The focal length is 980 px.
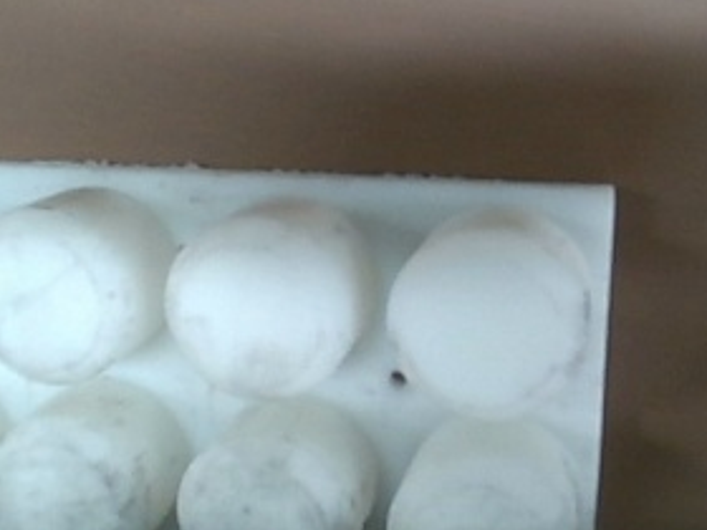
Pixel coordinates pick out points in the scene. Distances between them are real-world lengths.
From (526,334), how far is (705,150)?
47 millimetres

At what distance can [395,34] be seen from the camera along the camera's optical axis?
14.7cm

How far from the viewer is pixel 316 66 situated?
15.1 cm

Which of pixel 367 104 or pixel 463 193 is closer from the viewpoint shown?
pixel 463 193

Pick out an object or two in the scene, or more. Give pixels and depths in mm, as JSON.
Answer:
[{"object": "plate", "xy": [241, 357], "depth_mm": 126}]

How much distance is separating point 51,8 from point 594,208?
92mm

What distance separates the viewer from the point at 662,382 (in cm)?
15.1

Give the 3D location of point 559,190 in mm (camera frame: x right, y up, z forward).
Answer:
(27, 10, 127)

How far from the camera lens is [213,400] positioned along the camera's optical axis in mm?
144

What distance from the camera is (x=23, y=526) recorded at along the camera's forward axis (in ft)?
0.464

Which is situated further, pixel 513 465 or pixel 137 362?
pixel 137 362

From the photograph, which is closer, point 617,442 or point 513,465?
point 513,465

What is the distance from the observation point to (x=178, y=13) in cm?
15.4

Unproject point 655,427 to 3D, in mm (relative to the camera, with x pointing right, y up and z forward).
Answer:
(48, -26, 154)

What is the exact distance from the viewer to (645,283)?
14.8 centimetres

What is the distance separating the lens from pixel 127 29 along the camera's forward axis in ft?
0.514

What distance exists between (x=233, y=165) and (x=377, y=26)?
0.033 meters
